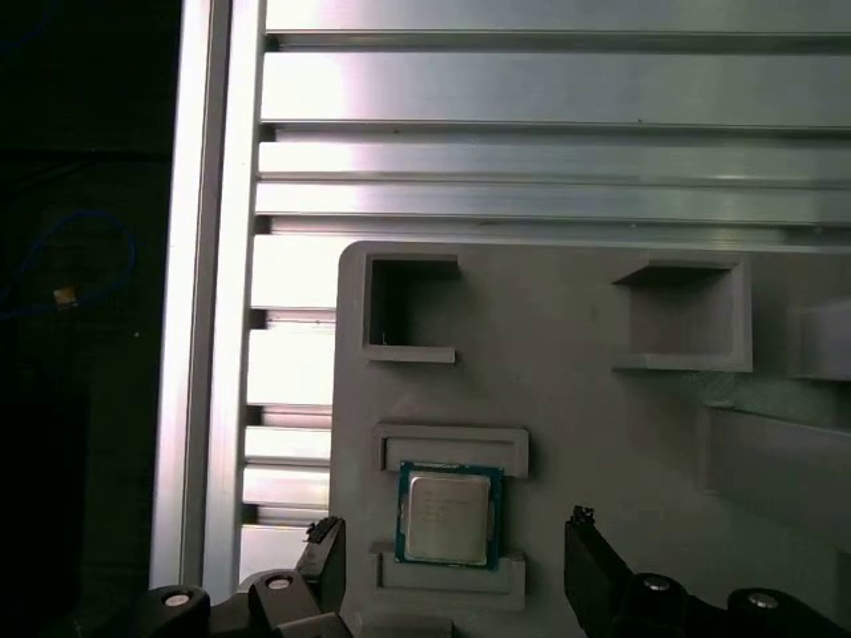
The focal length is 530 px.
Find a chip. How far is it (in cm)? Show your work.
Position in the image: (447, 519)
Opposite edges: (397, 511), (497, 518)
Span in pixels = √((497 - 397)² + (518 - 511)²) = 100 px
Physical span ≈ 3.6 cm
Depth = focal length × physical span / span in pixels = 530 × 3.6 / 100 = 19.1 cm
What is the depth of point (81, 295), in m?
1.128
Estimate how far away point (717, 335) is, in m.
0.175
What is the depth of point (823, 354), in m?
0.186
